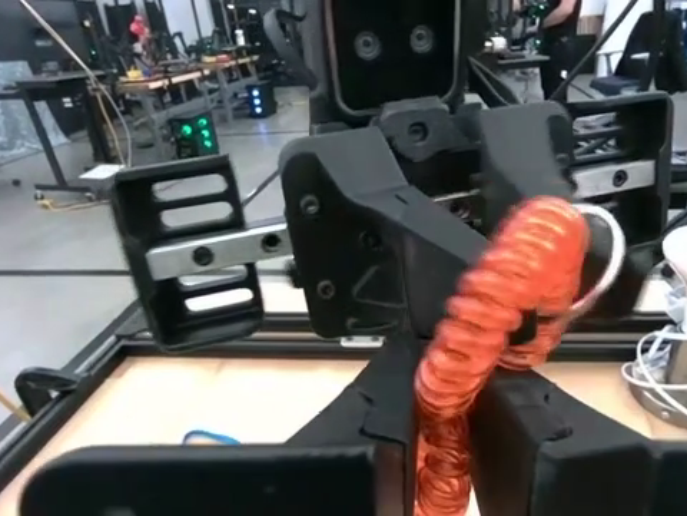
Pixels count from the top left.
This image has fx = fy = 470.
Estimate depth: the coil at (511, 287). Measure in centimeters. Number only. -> 7.3
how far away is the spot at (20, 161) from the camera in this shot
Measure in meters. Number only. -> 4.986
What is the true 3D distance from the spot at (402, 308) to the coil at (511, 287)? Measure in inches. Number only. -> 2.5
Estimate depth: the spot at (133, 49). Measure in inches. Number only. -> 174.1
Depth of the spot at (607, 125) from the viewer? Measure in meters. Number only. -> 0.156
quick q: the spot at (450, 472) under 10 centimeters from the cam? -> Yes.
